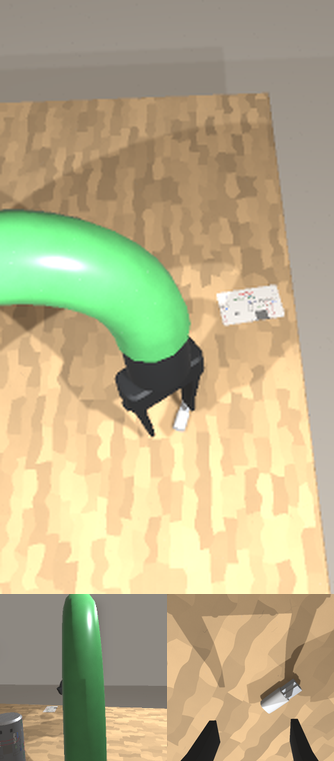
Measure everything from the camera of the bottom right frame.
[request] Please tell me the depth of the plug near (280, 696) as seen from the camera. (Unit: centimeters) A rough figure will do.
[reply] 12 cm
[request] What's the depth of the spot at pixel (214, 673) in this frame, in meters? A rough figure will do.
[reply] 0.13 m
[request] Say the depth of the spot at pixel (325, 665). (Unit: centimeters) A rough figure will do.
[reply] 12 cm
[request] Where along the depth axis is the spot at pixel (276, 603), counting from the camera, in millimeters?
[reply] 100 mm
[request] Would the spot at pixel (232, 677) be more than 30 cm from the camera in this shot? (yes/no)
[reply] no
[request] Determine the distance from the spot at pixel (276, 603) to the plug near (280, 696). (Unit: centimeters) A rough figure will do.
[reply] 8 cm
